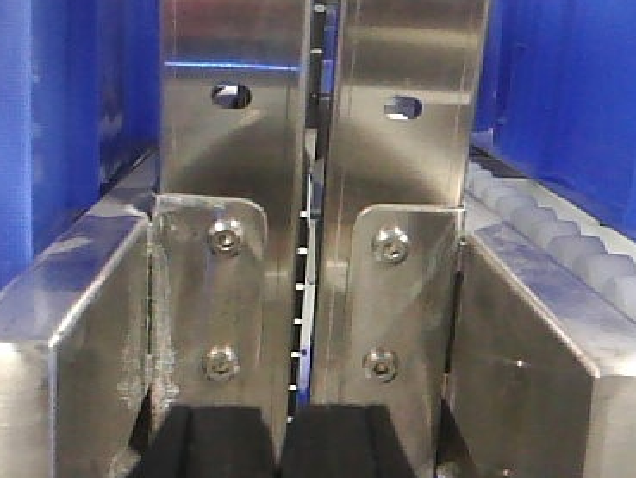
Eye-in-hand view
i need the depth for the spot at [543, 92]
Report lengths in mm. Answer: 561 mm
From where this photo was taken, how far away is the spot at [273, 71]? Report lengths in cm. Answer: 25.5 cm
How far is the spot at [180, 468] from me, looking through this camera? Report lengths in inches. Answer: 3.7 in
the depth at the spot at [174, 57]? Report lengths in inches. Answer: 9.1 in
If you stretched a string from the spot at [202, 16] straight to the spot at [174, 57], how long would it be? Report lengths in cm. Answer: 1.9 cm
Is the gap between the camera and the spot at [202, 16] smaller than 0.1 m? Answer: No
